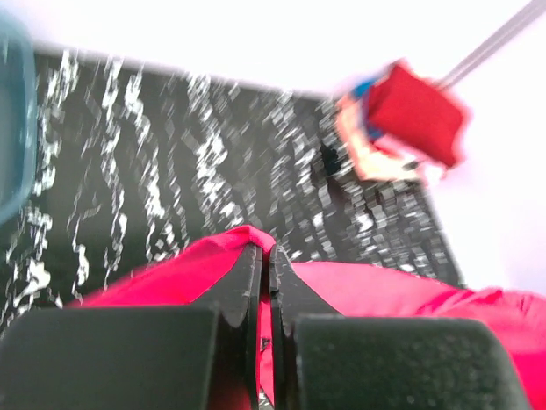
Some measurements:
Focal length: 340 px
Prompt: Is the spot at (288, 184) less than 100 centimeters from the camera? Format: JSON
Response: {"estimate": true}

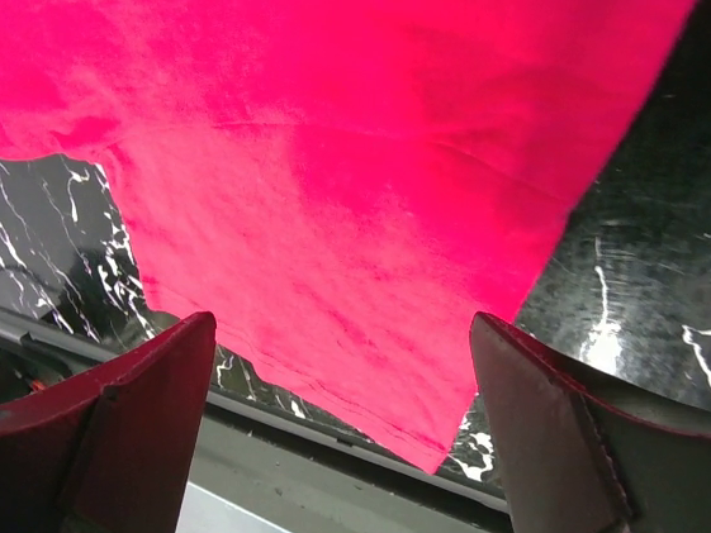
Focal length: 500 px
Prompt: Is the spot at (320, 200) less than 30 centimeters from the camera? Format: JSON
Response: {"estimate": true}

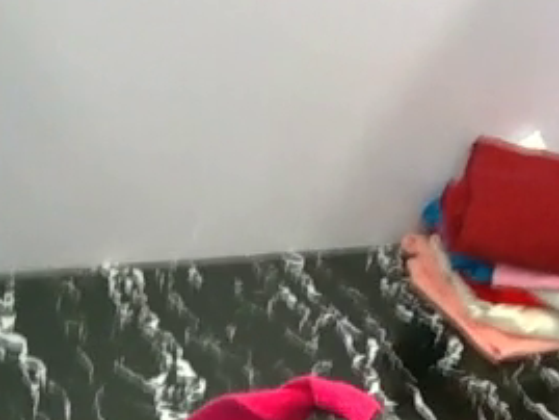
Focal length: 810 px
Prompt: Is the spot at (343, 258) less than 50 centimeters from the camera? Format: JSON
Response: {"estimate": false}

